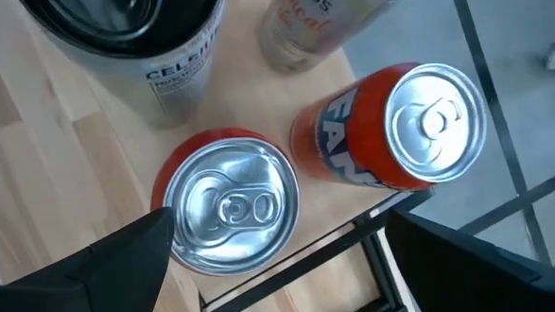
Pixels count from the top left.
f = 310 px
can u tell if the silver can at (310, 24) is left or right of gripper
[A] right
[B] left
A

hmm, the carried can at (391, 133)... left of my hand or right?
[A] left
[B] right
B

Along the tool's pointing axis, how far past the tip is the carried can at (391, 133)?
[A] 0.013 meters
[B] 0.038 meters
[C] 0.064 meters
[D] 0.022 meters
B

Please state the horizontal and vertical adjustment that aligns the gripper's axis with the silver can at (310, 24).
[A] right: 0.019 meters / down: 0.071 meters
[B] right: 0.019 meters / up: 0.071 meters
B

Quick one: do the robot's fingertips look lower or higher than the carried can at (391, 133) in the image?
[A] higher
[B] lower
B

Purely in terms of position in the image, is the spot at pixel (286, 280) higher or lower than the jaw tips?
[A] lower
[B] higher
A

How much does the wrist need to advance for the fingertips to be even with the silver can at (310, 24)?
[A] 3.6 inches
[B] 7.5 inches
A

